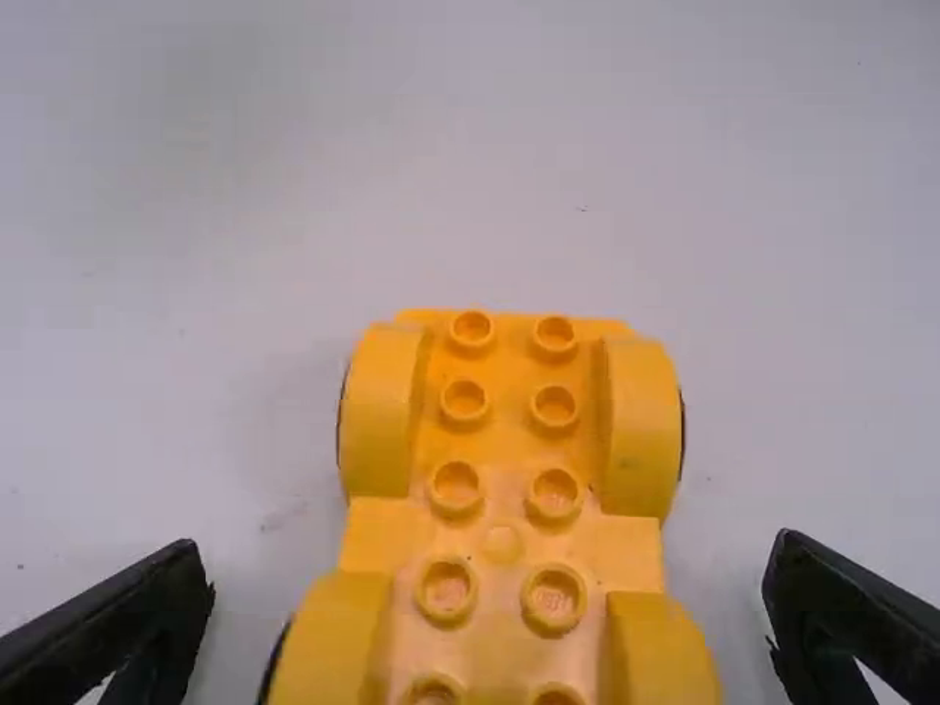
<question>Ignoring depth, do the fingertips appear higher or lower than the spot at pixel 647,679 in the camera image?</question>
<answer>The fingertips are higher in the camera image.</answer>
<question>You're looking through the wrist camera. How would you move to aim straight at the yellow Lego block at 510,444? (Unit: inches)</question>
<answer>Move 0.2 inches right and 0.6 inches up to align with the yellow Lego block at 510,444.</answer>
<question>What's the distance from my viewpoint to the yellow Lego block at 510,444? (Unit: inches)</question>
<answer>Roughly 4.0 inches.</answer>
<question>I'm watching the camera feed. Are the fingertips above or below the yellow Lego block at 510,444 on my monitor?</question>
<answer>In the image, the fingertips are below the yellow Lego block at 510,444.</answer>
